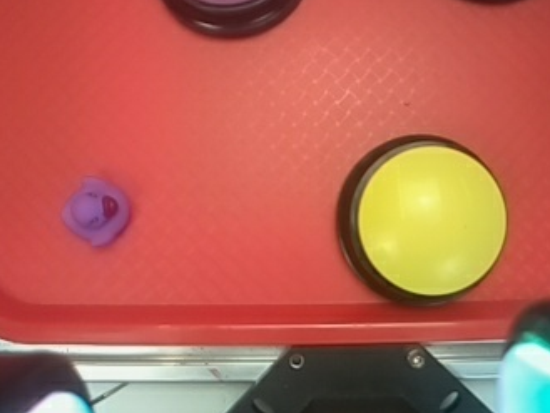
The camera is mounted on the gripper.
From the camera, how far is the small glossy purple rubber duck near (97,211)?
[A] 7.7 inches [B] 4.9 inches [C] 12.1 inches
C

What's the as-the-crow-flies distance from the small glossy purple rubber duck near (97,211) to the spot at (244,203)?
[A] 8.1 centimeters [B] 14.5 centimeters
A

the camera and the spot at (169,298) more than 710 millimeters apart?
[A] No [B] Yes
A

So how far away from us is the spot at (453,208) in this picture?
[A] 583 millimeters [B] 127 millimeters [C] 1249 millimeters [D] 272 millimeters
D

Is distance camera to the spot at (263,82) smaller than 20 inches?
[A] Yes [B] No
A

